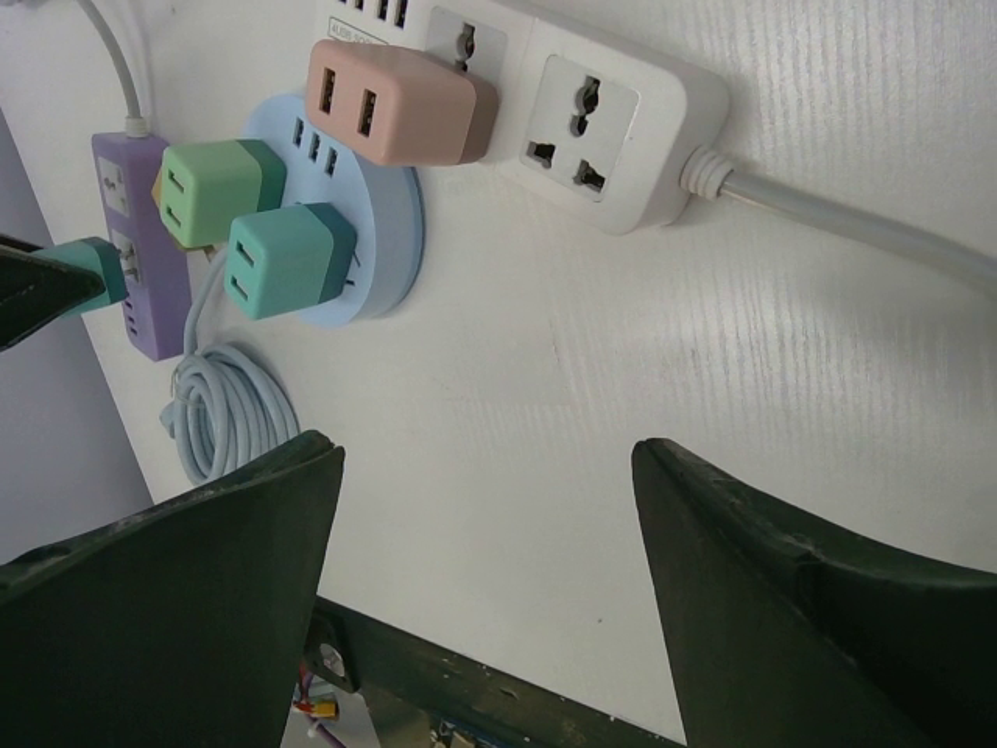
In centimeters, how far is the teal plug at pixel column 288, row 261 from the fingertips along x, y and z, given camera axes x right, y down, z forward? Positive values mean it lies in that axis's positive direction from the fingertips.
(-7.8, -6.1, 9.0)
